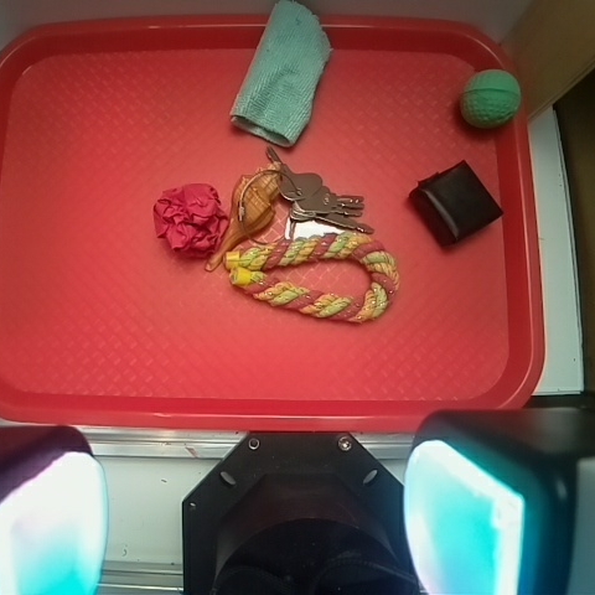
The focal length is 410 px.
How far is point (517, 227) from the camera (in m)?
0.281
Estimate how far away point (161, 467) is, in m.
0.284
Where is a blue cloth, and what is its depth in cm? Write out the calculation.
Pixel: (283, 71)
Edge pixels: (253, 59), (317, 86)
Size in the image = sqrt((317 - 253)**2 + (86 - 59)**2) = 69 px
Real size ~ 5.0 cm
Depth = focal length * real size / size in the image = 410 * 5.0 / 69 = 29.7 cm
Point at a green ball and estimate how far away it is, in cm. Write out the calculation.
Pixel: (490, 97)
Edge pixels: (460, 99), (520, 99)
Size in the image = 520 - 460 = 60 px
Real size ~ 3.9 cm
Depth = focal length * real size / size in the image = 410 * 3.9 / 60 = 26.6 cm
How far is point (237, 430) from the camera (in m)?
0.273
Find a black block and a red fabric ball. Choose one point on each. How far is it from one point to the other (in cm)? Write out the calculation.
Black block: at (458, 201), depth ~ 26.9 cm
Red fabric ball: at (190, 217), depth ~ 26.5 cm
Difference across the image ~ 18.0 cm
Depth difference = 26.9 - 26.5 = 0.4 cm
Distance = sqrt(difference across the image**2 + depth difference**2) = sqrt(18.0**2 + 0.4**2) = 18.0 cm
